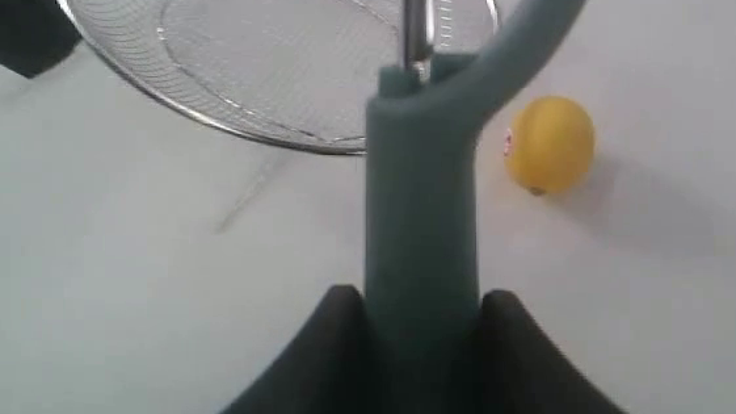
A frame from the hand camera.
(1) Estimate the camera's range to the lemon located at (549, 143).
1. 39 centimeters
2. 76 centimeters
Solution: 1
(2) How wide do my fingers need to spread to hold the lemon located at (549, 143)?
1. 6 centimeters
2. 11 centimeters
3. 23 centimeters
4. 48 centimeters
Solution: 1
